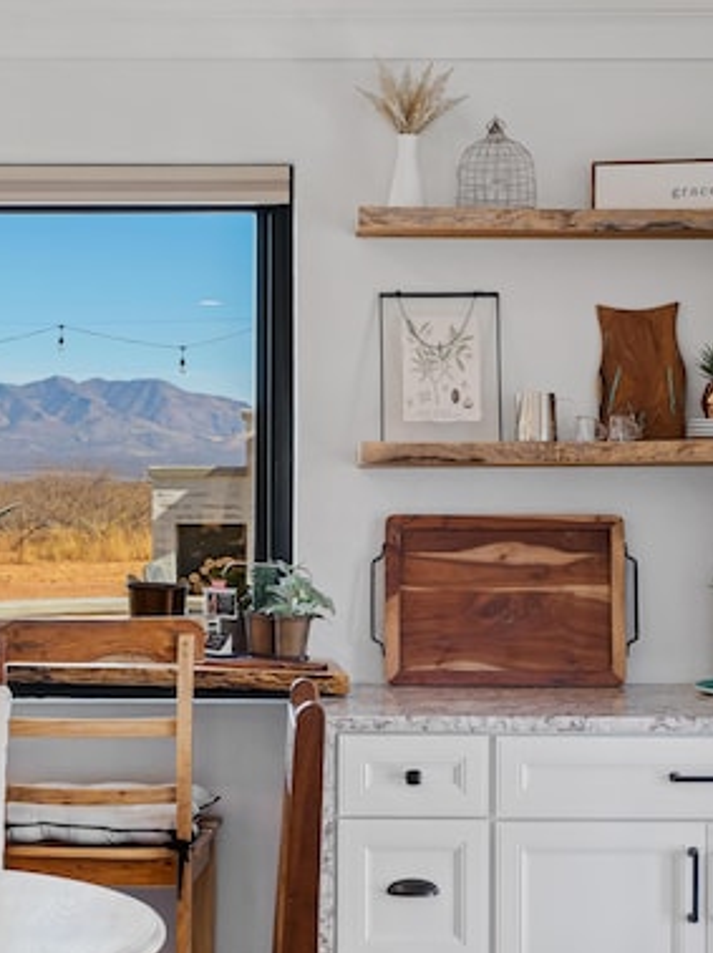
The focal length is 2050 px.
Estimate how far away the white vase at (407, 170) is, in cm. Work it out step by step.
Edges: (406, 133), (405, 208)
Actual size: about 16.8 cm
Size in the image = sqrt((406 - 405)^2 + (208 - 133)^2) = 75 px
Distance = focal length * actual size / size in the image = 2050 * 16.8 / 75 = 459.2 cm
